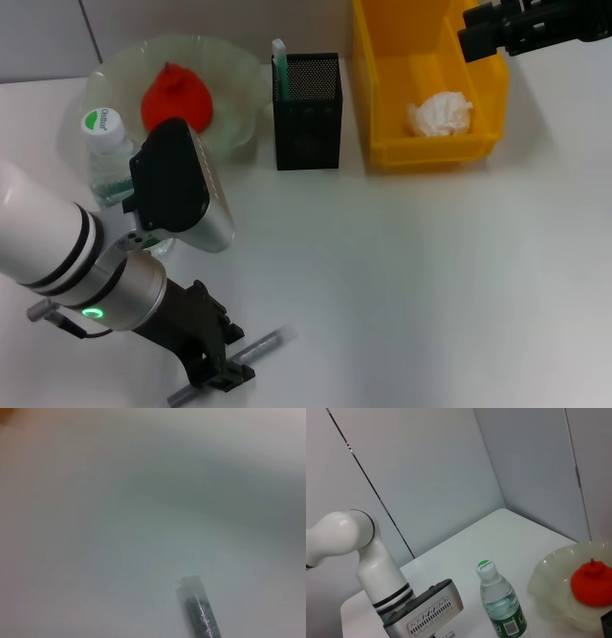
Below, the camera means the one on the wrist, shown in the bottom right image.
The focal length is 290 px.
**Question:** Estimate depth: the bottle near [498, 602]. (in inches)
**Answer:** The depth of the bottle near [498, 602] is 19 inches.

**Question:** What is the depth value of the spot at [546, 559]? (in inches)
**Answer:** The estimated depth of the spot at [546, 559] from the camera is 24 inches.

**Question:** Which lies at a shorter distance from the camera: the spot at [482, 593] or the spot at [553, 575]?
**Answer:** Of the two, the spot at [482, 593] and the spot at [553, 575], the one nearest the camera is the spot at [482, 593].

**Question:** Please report the distance between the lens and the plate near [550, 588]. (in inches)
**Answer:** The picture puts the plate near [550, 588] at a depth of 23 inches.

